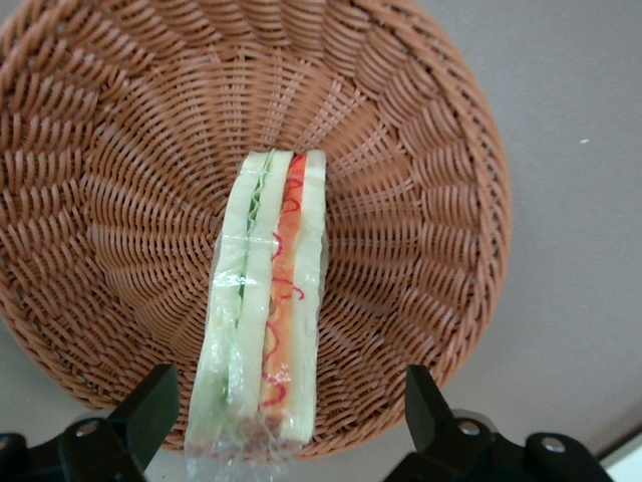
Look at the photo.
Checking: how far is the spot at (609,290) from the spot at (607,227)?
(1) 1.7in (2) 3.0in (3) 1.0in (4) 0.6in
(1)
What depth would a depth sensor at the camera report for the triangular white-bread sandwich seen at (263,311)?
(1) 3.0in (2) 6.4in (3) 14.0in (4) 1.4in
(2)
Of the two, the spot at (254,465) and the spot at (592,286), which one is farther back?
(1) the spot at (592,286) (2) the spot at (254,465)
(1)
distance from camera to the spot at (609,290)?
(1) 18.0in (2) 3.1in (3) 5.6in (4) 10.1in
(4)
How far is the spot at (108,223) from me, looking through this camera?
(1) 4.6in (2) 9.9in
(2)
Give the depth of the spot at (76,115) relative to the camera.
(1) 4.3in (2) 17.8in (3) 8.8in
(3)
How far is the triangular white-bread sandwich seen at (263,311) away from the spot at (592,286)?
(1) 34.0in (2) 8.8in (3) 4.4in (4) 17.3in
(2)
